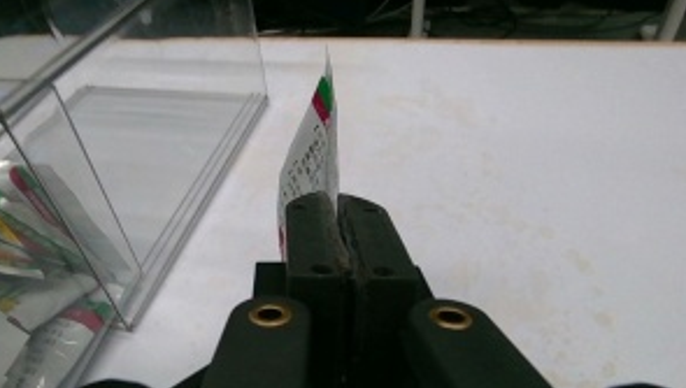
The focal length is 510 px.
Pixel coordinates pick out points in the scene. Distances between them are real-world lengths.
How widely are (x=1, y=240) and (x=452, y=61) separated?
0.302 metres

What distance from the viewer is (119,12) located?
0.597ft

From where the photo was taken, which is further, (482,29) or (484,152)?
(482,29)

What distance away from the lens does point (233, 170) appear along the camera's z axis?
0.285 metres

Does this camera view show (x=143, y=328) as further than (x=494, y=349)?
Yes

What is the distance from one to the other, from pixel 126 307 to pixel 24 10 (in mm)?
227

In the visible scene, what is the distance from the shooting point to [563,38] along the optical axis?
1789 millimetres

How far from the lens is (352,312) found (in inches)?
3.27

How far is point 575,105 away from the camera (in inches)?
12.51

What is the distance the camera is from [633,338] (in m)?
0.200

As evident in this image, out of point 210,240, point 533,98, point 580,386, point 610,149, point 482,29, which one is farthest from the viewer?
point 482,29

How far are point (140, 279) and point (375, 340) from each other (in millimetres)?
164

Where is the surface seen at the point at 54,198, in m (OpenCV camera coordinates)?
(-0.095, 0.001, 0.157)

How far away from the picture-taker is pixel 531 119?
0.309 m

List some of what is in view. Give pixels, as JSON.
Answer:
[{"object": "clear box", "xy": [31, 91]}]

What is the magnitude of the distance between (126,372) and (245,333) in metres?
0.154

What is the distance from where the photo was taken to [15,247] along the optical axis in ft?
0.524

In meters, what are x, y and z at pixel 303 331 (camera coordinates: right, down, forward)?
(-0.006, 0.019, 0.068)
